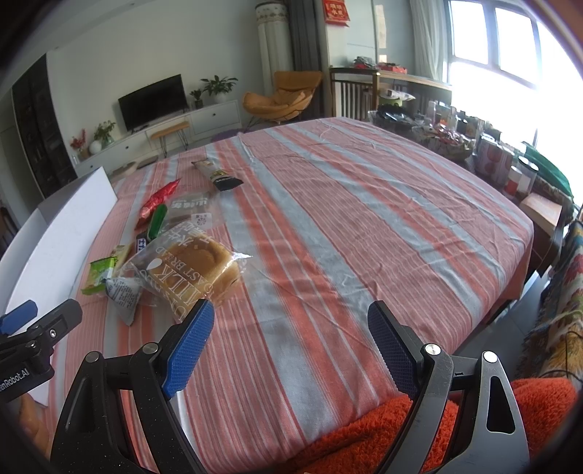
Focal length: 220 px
### Of the spot at pixel (176, 294) and the spot at pixel (374, 274), which lies nearer to the camera? Tell me briefly.
The nearer one is the spot at pixel (176, 294).

### How far away does the spot at pixel (439, 351) sit from the point where this was shot? Tell me briefly.
The camera is 64 mm from the spot at pixel (439, 351).

### Need depth of the spot at pixel (284, 66) from the camera. Tell me briefly.
About 2110 mm from the camera.

### Of the spot at pixel (112, 162) and the spot at pixel (274, 225), which sits deeper in the scene? Tell me briefly.
The spot at pixel (112, 162) is the more distant one.

### Estimate, in the real 3D scene, the distance from the spot at pixel (176, 294) to the spot at pixel (439, 351). Tell me briefly.
It's about 176 mm.

### Need depth of the spot at pixel (400, 90) from the camera. Tell me briefly.
The camera is 2157 mm from the spot at pixel (400, 90).

